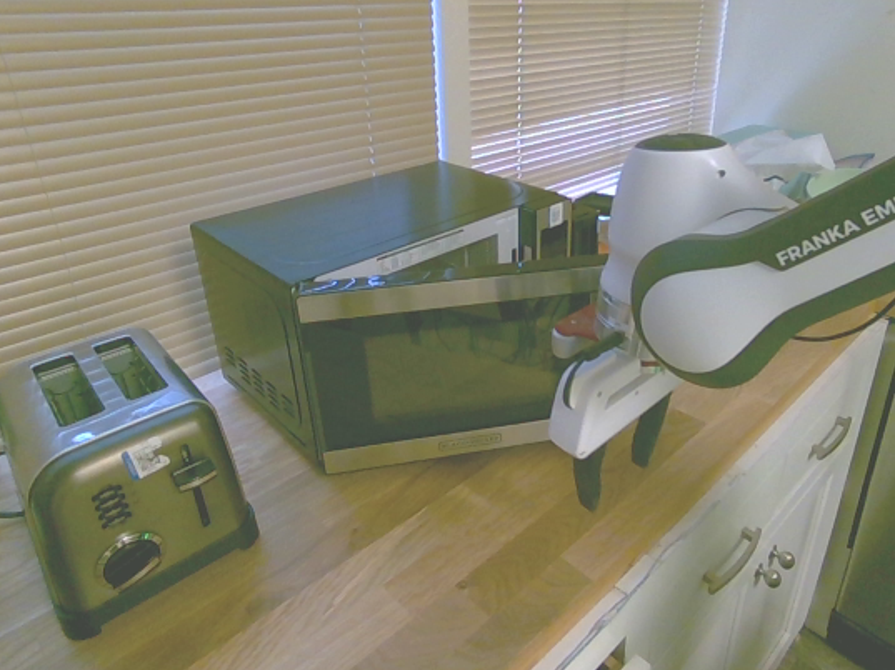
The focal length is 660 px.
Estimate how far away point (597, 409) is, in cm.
53.0
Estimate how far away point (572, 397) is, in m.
0.524
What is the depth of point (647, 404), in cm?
59.9
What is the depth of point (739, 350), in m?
0.387
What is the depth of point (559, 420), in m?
0.540
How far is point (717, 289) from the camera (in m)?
0.384
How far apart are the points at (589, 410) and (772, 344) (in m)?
0.180
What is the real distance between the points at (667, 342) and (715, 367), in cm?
3.2
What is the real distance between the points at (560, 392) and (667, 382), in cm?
13.3
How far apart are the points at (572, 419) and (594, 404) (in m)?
0.022
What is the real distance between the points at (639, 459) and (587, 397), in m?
0.201
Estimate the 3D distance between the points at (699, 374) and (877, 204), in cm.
14.0
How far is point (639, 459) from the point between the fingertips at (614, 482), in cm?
4.0
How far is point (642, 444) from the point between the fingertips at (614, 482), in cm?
4.8
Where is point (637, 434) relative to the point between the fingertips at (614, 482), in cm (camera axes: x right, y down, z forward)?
2.6, -4.5, 1.4
